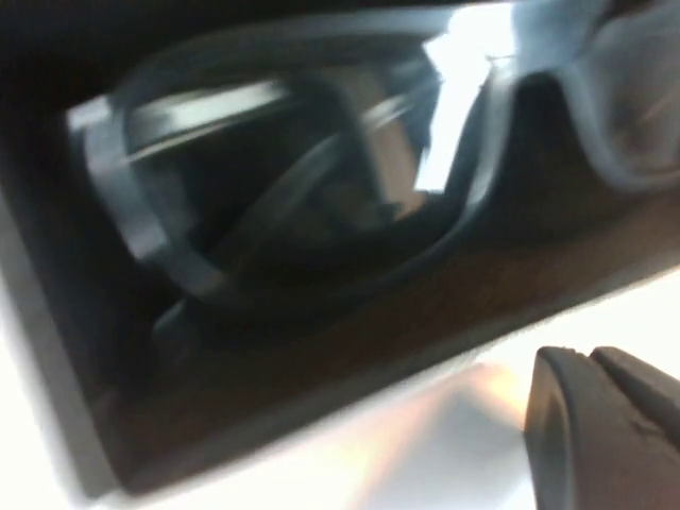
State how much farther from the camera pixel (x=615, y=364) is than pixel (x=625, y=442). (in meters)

Approximately 0.027m.

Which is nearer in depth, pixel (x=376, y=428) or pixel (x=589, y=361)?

Pixel (x=589, y=361).

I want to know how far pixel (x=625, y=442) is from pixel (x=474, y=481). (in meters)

Approximately 0.067m.

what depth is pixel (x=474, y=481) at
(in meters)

Approximately 0.138m.

